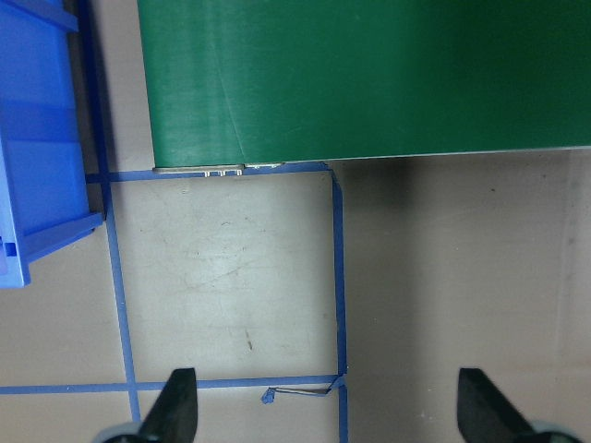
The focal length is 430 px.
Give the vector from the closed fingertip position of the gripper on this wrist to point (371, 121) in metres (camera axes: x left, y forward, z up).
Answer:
(-0.050, 0.201, 0.143)

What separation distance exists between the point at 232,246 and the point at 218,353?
12.4 centimetres

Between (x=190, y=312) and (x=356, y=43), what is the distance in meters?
0.320

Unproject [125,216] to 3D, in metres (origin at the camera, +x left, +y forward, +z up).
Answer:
(0.182, 0.451, 0.007)

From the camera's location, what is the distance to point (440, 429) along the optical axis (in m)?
0.496

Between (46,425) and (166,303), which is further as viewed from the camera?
(46,425)

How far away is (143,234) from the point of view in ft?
1.493

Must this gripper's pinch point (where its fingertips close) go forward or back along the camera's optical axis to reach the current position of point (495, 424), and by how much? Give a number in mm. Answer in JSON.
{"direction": "back", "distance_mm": 43}

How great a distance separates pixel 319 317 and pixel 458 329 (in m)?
0.154

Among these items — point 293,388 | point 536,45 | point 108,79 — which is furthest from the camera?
point 293,388

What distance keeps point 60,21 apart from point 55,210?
0.559 feet

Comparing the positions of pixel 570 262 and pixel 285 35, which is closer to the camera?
pixel 285 35

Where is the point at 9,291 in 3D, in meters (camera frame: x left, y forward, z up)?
(0.316, 0.468, -0.075)

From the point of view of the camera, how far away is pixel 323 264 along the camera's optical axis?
45.9 centimetres

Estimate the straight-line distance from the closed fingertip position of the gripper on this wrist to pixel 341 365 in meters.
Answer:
0.339

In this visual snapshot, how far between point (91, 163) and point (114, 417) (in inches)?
11.53

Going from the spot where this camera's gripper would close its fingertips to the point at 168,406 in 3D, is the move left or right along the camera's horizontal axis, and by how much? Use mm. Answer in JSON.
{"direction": "left", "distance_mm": 48}

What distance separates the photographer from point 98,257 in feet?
1.509

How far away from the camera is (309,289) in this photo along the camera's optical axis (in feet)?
1.526

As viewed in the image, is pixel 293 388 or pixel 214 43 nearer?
pixel 214 43

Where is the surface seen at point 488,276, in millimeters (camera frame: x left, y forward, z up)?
(-204, 460, -57)

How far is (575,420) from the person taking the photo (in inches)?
19.39

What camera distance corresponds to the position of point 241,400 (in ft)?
1.611

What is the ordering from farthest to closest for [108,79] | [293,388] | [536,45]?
[293,388], [108,79], [536,45]

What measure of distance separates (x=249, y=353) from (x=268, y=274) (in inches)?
3.75

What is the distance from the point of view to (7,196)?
12.09 inches

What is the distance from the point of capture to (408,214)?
0.448 m
